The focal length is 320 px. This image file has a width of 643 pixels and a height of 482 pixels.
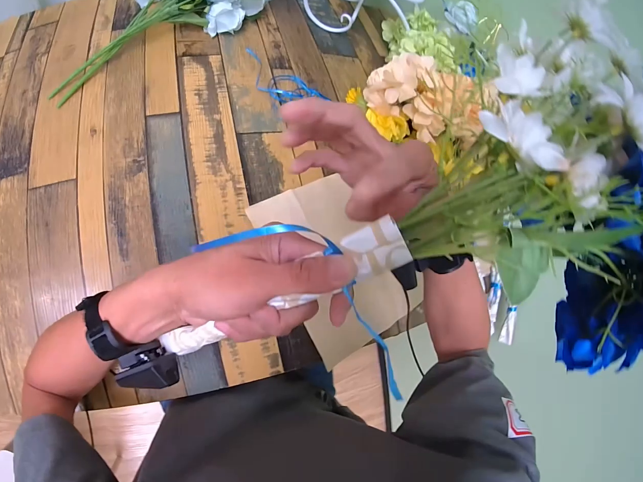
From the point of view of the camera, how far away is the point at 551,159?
12.2 cm

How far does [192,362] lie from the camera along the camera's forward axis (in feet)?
1.18

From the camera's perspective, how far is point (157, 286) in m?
0.20

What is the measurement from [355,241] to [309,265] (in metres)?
0.03

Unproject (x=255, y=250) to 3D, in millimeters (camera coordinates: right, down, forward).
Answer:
(-41, 6, 194)

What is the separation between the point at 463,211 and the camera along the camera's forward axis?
0.16 meters

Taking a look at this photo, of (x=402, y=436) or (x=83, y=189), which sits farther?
(x=83, y=189)

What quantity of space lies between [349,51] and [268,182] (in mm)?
404

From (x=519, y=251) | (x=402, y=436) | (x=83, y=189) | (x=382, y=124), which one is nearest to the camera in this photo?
(x=519, y=251)

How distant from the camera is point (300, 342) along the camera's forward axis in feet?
1.40

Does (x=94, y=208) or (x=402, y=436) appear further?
(x=94, y=208)

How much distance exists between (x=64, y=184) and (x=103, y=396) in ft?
1.00

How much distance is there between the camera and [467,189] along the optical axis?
0.16 metres

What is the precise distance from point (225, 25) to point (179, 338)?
0.54 metres

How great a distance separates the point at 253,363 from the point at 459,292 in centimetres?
27.7

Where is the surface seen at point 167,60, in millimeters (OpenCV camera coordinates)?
(-257, -324, 438)

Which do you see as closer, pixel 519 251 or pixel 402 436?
pixel 519 251

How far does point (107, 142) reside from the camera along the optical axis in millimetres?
371

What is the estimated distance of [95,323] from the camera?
202mm

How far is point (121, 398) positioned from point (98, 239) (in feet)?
0.71

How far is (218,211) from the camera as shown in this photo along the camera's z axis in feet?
1.38

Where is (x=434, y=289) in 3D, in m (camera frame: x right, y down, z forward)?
(0.126, 0.052, 0.330)

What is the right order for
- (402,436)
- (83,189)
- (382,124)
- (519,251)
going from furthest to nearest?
(382,124) > (83,189) > (402,436) > (519,251)
